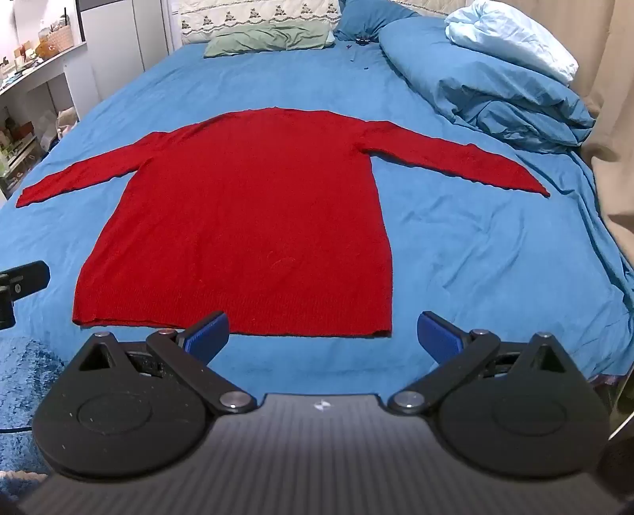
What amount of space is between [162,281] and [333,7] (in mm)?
1783

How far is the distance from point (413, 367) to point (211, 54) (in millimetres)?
1567

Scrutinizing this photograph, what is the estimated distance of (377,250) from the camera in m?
0.348

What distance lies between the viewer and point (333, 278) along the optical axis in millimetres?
319

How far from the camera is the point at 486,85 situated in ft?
1.794

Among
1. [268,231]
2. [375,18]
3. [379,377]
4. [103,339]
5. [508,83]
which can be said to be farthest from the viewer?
[375,18]

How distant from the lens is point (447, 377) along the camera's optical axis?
65 mm

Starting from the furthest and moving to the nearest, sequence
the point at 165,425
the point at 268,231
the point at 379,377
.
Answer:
the point at 268,231 > the point at 379,377 > the point at 165,425

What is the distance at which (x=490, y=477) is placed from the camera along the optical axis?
0.033 metres

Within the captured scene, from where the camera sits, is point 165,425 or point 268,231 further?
point 268,231

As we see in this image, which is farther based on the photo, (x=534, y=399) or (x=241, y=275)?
(x=241, y=275)

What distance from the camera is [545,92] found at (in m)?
0.478

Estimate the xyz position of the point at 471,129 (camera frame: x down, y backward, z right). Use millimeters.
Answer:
(-307, -613, 367)

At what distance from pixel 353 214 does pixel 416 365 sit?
0.213 metres

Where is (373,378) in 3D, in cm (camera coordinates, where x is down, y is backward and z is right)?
(11.1, -24.7, 4.6)

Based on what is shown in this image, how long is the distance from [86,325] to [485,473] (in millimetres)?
371

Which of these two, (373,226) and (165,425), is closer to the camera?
(165,425)

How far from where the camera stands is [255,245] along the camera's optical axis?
0.346 meters

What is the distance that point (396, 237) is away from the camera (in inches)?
14.76

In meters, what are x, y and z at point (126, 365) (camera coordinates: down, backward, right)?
(0.030, -0.063, -0.053)

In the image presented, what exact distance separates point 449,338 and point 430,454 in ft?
0.205

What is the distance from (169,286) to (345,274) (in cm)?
19.8

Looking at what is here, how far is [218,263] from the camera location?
0.324m
